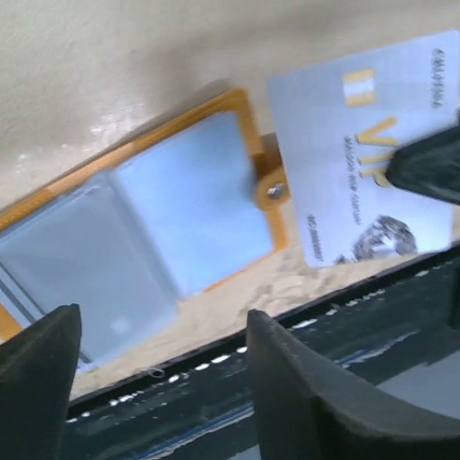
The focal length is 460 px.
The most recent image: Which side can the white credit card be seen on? Right
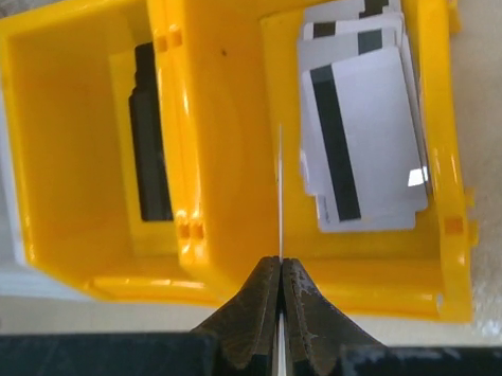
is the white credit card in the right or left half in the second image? Right
